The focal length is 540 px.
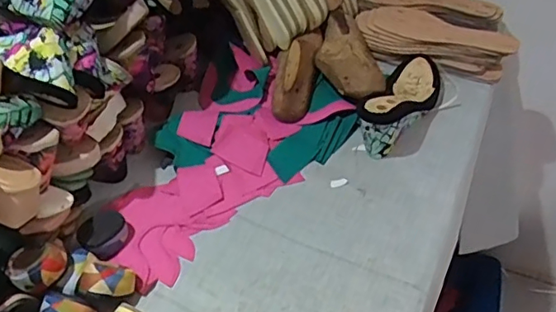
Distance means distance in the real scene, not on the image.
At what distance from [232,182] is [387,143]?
0.222 m

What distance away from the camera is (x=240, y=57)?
92.4 cm

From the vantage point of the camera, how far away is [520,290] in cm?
143.5

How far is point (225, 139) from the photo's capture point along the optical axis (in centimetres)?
78.9

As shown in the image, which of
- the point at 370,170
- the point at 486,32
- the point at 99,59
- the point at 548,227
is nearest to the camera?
the point at 99,59

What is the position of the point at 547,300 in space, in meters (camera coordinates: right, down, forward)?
(0.704, 0.379, 1.410)

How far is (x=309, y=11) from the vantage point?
89.6cm

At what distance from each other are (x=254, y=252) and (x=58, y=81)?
310mm

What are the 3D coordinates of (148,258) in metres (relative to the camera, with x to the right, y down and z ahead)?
(-0.165, 0.130, 0.678)

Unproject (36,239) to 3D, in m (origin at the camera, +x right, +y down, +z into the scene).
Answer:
(-0.300, 0.104, 0.665)

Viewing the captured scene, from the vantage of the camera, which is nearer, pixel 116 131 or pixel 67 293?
pixel 67 293

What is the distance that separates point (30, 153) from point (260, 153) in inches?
12.30

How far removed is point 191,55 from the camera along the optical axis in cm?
85.2

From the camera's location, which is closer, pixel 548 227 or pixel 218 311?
pixel 218 311

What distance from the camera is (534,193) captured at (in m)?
1.235

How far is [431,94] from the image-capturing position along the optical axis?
2.669 ft

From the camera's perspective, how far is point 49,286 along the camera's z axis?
1.987 feet

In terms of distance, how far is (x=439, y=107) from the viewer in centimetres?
82.8

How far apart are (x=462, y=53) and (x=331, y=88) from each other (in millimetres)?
211

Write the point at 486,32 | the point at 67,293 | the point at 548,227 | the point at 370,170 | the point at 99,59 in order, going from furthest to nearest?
the point at 548,227, the point at 486,32, the point at 370,170, the point at 99,59, the point at 67,293

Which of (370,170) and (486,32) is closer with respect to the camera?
(370,170)

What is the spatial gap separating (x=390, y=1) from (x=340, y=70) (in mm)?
218

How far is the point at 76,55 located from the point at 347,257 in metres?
0.413
